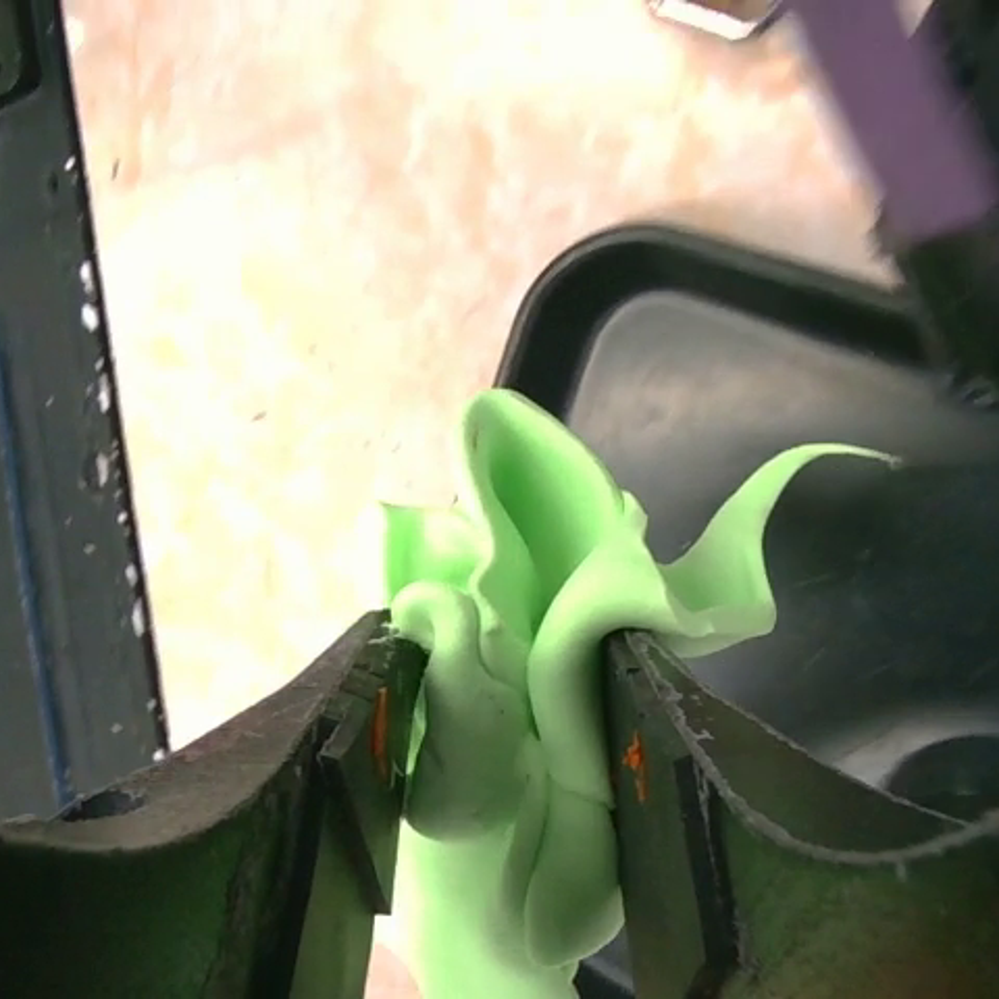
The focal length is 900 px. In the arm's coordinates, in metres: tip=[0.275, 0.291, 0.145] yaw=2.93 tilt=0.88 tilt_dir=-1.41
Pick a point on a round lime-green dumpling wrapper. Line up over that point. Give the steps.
Round lime-green dumpling wrapper: pixel (521, 571)
Spot straight below the gripper: (501, 629)
Gap right in the picture ≈ 0.003 m
Gap up in the picture ≈ 0.010 m
Picture right, in the arm's axes = (cos(yaw), sin(yaw)) = (cos(2.93), sin(2.93)) = (-0.978, 0.210)
Picture up, in the arm's axes = (-sin(yaw), cos(yaw)) = (-0.210, -0.978)
Move = gap right · picture right + gap up · picture up = 0.003 · (-0.978, 0.210) + 0.010 · (-0.210, -0.978) = (-0.005, -0.009) m
Target = tip + move = (0.275, 0.291) + (-0.005, -0.009) = (0.270, 0.282) m
Distance to move = √((-0.005)² + (-0.009)²) = 0.010 m
Lined up before the move (within 0.02 m)? 0.010 < 0.02, so yes
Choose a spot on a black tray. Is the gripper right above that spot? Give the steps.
Black tray: pixel (981, 667)
Spot straight below the gripper: (501, 629)
Gap right in the picture ≈ 0.080 m
Gap up in the picture ≈ -0.027 m
Picture right, in the arm's axes = (cos(yaw), sin(yaw)) = (cos(2.93), sin(2.93)) = (-0.978, 0.210)
Picture up, in the arm's axes = (-sin(yaw), cos(yaw)) = (-0.210, -0.978)
Move = gap right · picture right + gap up · picture up = 0.080 · (-0.978, 0.210) + (-0.027) · (-0.210, -0.978) = (-0.073, 0.043) m
Target = tip + move = (0.275, 0.291) + (-0.073, 0.043) = (0.202, 0.334) m
Distance to move = √((-0.073)² + 0.043²) = 0.085 m
Lined up (within 0.02 m)? 0.085 ≥ 0.02, so no
